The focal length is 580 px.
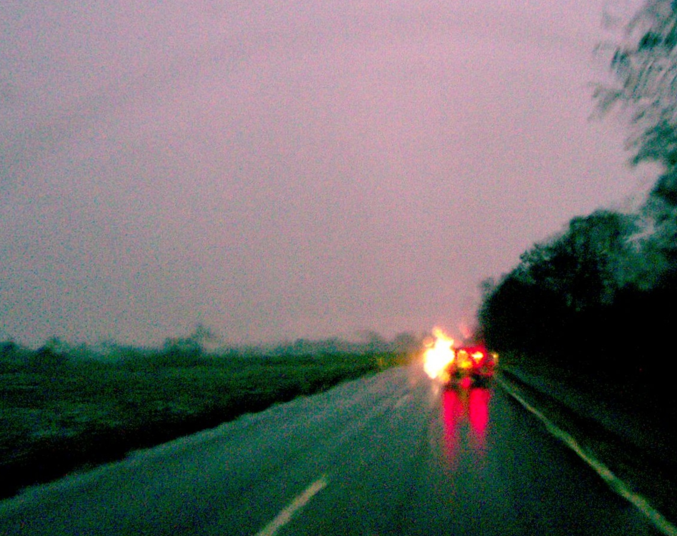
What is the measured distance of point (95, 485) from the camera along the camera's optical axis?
7.81 metres

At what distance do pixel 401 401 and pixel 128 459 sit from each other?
7.66m

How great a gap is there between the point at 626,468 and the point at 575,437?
4.86ft

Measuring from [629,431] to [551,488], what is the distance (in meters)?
5.64

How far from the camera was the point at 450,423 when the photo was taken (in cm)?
2078

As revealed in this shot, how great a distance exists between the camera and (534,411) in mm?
12680

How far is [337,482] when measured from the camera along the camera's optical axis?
6.54 meters

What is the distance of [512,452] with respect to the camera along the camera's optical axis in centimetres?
762

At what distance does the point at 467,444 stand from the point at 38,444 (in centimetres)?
1354

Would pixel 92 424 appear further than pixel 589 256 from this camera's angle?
No

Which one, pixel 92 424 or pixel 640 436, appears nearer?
pixel 640 436

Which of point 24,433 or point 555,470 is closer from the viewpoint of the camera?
point 555,470

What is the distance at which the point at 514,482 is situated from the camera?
5.93 m

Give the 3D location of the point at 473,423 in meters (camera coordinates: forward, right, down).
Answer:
(20.61, 5.10, 5.72)

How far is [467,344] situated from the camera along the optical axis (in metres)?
21.2

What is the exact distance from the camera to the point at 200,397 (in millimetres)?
34633

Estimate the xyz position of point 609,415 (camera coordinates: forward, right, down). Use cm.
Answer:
(1207, 622, 330)

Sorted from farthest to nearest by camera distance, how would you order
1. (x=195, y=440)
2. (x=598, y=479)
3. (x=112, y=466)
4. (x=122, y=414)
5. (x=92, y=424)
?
(x=122, y=414), (x=92, y=424), (x=195, y=440), (x=112, y=466), (x=598, y=479)

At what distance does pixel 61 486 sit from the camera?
7809mm

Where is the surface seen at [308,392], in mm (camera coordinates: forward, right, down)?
(24101, -1078, 5091)

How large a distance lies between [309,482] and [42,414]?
86.1 ft

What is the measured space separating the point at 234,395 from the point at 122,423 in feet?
38.3

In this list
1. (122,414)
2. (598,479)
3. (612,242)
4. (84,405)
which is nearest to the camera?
(598,479)
